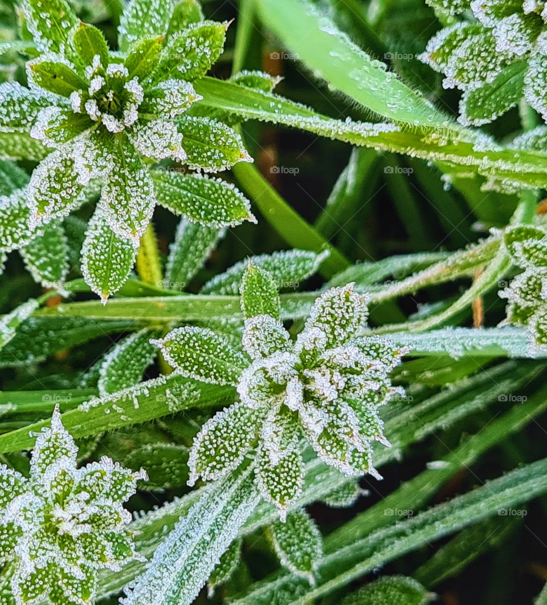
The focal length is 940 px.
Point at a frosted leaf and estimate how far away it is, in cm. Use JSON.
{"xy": [275, 267], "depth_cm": 10.7}
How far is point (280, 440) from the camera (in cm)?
9.1
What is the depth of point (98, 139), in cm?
9.0
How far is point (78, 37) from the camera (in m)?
0.088
